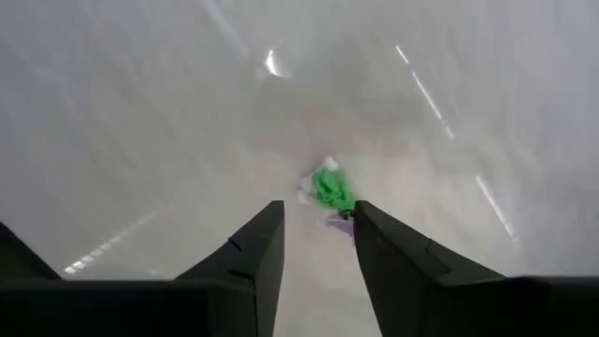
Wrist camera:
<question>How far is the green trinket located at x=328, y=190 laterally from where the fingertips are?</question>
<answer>I'd say 0.6 centimetres to the right.</answer>
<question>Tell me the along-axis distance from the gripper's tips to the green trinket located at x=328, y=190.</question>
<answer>Roughly 6.1 centimetres ahead of the tips.</answer>
